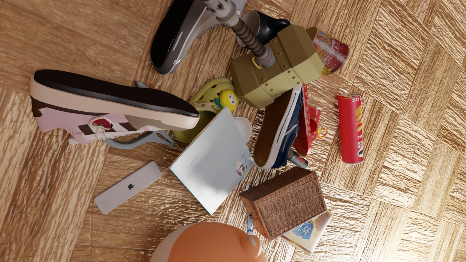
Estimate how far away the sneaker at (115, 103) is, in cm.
61.3
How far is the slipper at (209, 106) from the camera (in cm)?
74.8
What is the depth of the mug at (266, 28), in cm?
77.1
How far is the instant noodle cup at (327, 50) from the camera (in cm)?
90.2
